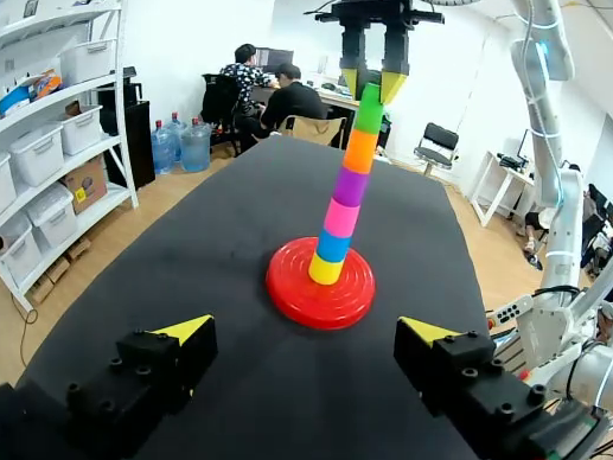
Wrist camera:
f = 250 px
tower position in the image = 344,196
